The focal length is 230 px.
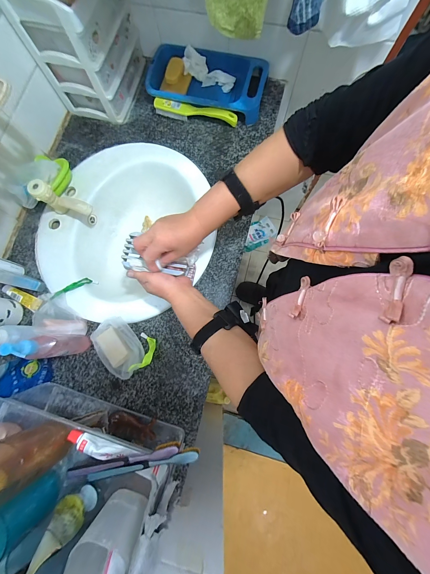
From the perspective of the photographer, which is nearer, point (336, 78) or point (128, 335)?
point (128, 335)

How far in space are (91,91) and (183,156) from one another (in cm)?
28.5

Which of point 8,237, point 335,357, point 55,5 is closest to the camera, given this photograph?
point 335,357

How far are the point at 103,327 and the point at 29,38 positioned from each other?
667mm

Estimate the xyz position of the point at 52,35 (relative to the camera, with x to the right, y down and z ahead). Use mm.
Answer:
(-361, -558, 511)

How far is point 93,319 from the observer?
54.8cm

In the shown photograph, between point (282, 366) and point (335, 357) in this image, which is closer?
point (335, 357)

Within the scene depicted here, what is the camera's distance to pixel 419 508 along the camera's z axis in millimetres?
108

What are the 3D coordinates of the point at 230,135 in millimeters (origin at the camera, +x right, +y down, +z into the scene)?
(43, -425, 650)

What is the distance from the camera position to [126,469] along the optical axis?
356 millimetres

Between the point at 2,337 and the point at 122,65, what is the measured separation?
2.380 ft

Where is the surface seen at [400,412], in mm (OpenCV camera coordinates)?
(100, 67, 124)

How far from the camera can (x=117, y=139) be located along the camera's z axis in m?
0.661

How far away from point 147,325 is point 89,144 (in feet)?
1.807

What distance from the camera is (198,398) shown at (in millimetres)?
512

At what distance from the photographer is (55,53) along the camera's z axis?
529 millimetres

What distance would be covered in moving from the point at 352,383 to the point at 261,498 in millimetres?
1475

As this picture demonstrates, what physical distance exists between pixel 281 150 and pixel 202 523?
2.163 feet

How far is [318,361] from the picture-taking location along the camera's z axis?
18.3 cm

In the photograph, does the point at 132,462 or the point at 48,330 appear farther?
the point at 48,330

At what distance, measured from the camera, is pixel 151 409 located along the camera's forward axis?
507 mm

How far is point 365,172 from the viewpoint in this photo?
194mm

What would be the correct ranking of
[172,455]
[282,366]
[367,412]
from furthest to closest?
[172,455]
[282,366]
[367,412]
